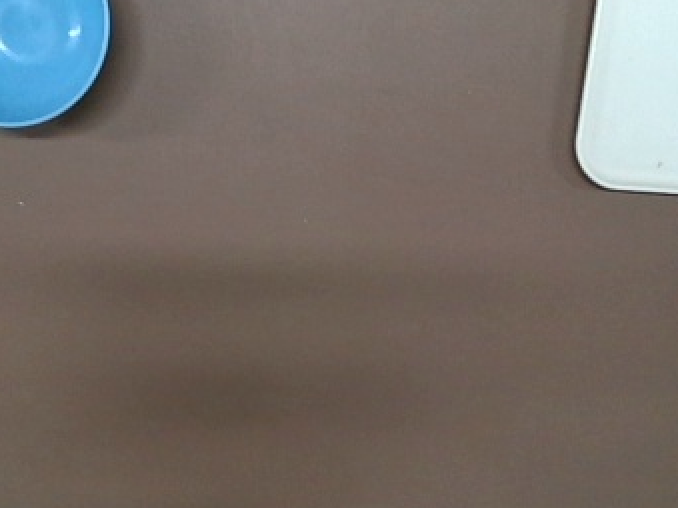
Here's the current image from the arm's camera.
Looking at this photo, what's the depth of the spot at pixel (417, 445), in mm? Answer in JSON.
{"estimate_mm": 610}
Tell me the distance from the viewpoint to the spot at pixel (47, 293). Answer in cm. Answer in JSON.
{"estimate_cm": 56.6}
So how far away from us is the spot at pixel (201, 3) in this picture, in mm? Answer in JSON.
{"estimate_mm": 533}
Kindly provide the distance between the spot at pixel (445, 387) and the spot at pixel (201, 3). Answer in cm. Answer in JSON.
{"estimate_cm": 33.4}
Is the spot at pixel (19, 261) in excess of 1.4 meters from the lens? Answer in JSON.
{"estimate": false}
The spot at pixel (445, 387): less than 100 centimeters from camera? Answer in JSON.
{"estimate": true}
